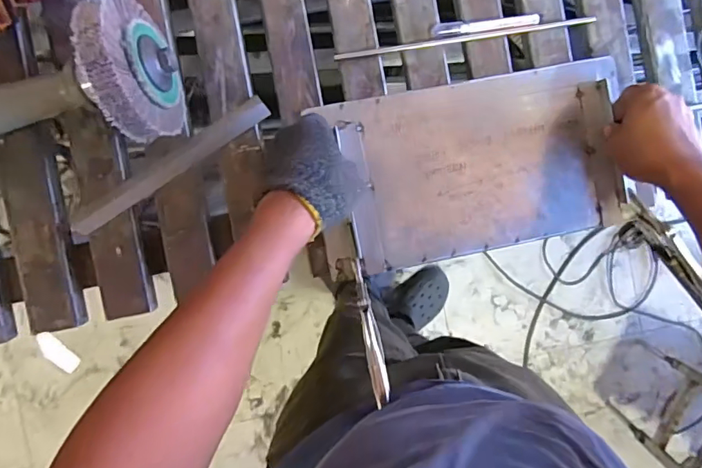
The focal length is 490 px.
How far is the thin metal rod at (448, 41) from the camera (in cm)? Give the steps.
Edge pixels: (334, 59), (595, 18)
True size across the line of sight: about 31.2 cm
Size in pixels = sqrt((595 - 334)^2 + (59 - 18)^2) = 264 px
Depth = focal length * true size / size in pixels = 490 * 31.2 / 264 = 57.9 cm
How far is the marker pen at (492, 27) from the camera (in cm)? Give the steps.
Edge pixels: (430, 32), (540, 21)
True size across the line of sight: about 13.0 cm
Size in pixels = sqrt((540 - 430)^2 + (32 - 21)^2) = 111 px
Depth = focal length * true size / size in pixels = 490 * 13.0 / 111 = 57.4 cm
